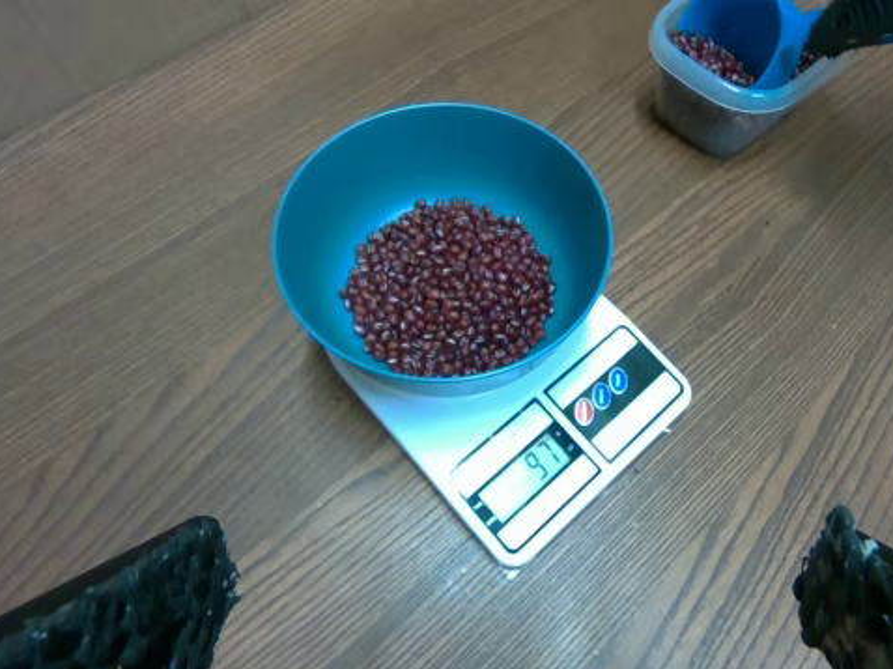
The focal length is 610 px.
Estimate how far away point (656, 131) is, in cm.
47.8
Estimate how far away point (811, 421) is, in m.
0.375
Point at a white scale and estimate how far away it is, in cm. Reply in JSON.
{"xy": [520, 447], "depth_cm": 33.8}
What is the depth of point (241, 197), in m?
0.428
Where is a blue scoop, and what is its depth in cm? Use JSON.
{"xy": [757, 27], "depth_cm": 43.6}
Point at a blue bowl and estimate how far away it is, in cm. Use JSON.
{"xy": [434, 150], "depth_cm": 35.5}
